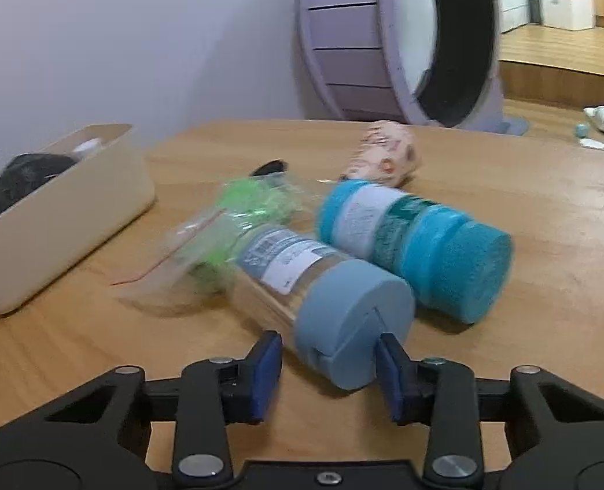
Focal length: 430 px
Operator: How much is the distance from the teal bottle located at (413, 243) to the point located at (317, 295), in inches? Use a full sentence.
Robot: The vector from the teal bottle located at (413, 243) to the point located at (317, 295) has a length of 2 inches.
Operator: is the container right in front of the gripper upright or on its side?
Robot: lying on its side
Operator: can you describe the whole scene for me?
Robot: a black gripper is reaching toward a clear container with a grey-blue lid lying on a wooden surface. next to it are a teal container, a clear plastic bag with something bright green, and a pinkish patterned item. a cream bin sits on the left, and a big round purple-grey object stands at the back.
Operator: Hey, which is nearer the camera, pixel (453, 119) or the teal bottle located at (413, 243)? Use a full sentence.
Robot: Of pixel (453, 119) and the teal bottle located at (413, 243), the camera is closer to the teal bottle located at (413, 243).
Operator: How far back is pixel (7, 54) relative to pixel (7, 333), as seen by the camera, in inches? Use a full sentence.
Robot: Pixel (7, 54) is farther from the camera than pixel (7, 333) by 16 inches.
Operator: Where along the depth axis is the point located at (317, 295), counting from the camera, in inches? Use a full sentence.
Robot: The scene depth at the point located at (317, 295) is 6 inches.
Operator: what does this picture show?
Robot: a close-up of a gripper in front of a few containers and other small items on a wooden tabletop.
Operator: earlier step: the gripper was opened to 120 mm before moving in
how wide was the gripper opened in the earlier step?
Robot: it was opened to 120 mm.
